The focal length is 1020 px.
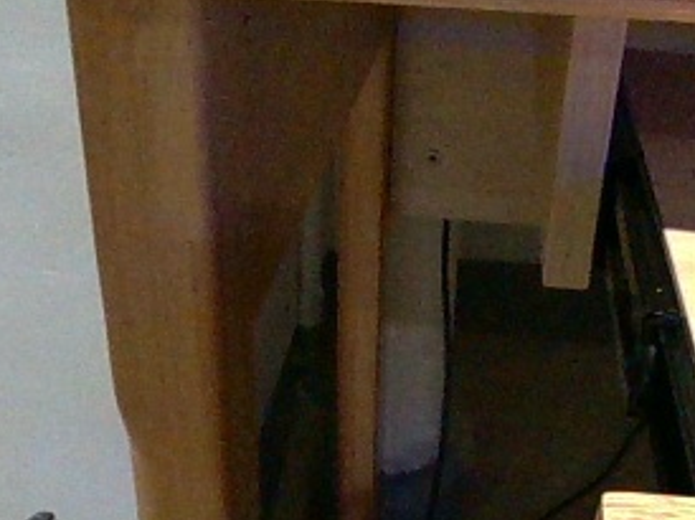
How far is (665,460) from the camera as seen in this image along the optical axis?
0.644 ft

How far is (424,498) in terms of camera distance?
1027 mm

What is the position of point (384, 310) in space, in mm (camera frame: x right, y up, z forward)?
(34, -47, 918)

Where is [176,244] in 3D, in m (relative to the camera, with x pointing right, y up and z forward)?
(-0.052, 0.004, 0.310)

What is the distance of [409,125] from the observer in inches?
32.12

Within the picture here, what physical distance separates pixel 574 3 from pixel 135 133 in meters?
0.127

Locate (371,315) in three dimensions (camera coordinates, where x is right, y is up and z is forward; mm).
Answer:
(22, -50, 889)

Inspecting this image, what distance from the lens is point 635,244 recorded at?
255mm

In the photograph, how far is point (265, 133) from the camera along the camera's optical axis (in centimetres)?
36.2

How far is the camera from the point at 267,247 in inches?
15.00

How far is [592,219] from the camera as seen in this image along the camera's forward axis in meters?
0.279

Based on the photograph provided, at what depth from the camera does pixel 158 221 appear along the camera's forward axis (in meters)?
0.307

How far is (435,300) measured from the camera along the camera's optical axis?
91.6cm

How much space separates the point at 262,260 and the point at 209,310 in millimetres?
59
